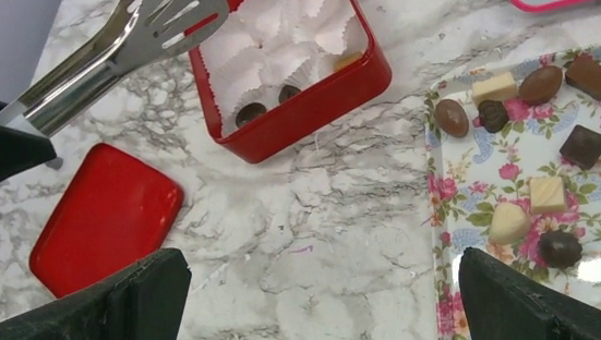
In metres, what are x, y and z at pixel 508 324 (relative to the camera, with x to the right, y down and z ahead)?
(0.047, 0.035, 0.101)

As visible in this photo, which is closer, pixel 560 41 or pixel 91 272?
pixel 560 41

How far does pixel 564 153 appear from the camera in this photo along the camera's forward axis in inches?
13.74

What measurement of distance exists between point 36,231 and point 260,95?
370mm

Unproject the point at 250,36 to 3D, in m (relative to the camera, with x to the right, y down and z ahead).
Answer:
(-0.056, -0.152, 0.557)

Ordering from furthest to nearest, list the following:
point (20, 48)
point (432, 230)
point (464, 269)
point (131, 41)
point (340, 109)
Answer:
point (20, 48) > point (340, 109) > point (432, 230) > point (131, 41) > point (464, 269)

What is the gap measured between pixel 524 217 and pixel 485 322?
261 millimetres

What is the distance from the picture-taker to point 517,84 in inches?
15.76

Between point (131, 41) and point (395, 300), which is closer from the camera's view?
point (131, 41)

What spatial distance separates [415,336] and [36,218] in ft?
1.75

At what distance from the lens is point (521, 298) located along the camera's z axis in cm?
9.4

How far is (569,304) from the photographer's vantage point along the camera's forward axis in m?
0.09

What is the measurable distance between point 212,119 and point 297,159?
0.322 feet

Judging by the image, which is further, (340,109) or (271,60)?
(271,60)

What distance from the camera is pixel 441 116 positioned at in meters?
0.41

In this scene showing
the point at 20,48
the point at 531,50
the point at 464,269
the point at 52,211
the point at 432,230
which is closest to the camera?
the point at 464,269

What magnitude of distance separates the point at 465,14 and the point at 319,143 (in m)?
0.19

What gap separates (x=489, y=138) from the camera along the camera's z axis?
396mm

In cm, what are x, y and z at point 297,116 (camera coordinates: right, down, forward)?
(-0.2, -5.1, 46.2)

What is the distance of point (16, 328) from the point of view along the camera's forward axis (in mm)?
87

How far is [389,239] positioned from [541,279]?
0.13 meters

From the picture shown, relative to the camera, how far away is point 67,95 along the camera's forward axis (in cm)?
30.1

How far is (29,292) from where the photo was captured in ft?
2.00
